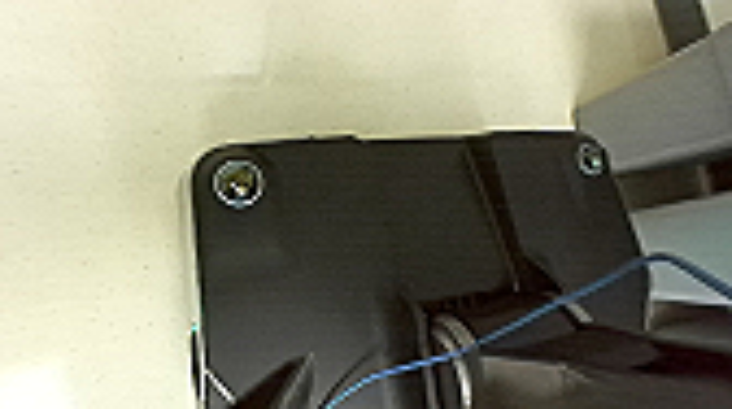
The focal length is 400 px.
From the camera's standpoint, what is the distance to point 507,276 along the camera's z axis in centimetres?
55.5

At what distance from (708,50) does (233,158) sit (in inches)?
36.85

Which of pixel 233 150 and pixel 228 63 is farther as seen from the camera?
pixel 228 63

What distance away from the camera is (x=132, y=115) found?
695 millimetres

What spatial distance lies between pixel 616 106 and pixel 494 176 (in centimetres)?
57.9

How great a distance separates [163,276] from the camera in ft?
2.17

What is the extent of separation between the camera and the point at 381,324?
1.472 ft

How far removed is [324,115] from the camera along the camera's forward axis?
2.644 feet

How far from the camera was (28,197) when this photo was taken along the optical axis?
633 millimetres

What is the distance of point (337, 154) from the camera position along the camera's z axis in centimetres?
50.2

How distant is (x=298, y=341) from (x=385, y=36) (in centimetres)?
70.8

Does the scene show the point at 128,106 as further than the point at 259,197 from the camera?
Yes

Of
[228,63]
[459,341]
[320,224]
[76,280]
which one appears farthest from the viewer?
[228,63]

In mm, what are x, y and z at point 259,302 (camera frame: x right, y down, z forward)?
(-117, 108, 435)

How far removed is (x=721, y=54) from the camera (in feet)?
2.48

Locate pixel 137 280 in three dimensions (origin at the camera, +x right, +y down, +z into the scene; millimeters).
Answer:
(-376, 125, 651)

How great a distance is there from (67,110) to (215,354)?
1.755ft

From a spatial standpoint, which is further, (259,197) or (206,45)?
(206,45)

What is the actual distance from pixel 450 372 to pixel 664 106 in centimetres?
82.9

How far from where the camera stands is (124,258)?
653 mm

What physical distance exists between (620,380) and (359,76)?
2.450 ft

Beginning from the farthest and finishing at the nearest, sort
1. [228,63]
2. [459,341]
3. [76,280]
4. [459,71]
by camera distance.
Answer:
1. [459,71]
2. [228,63]
3. [76,280]
4. [459,341]

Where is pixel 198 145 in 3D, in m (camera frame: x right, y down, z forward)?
(-0.304, -0.108, 0.717)
